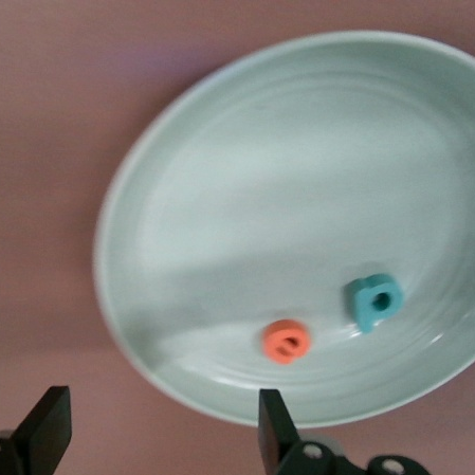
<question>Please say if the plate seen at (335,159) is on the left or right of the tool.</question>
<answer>Right for the plate seen at (335,159).</answer>
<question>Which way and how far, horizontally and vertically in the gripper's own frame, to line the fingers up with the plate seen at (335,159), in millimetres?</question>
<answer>It's 73 millimetres right and 100 millimetres up.</answer>
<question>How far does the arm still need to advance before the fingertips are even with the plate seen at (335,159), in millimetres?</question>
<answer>Around 26 millimetres forward.</answer>
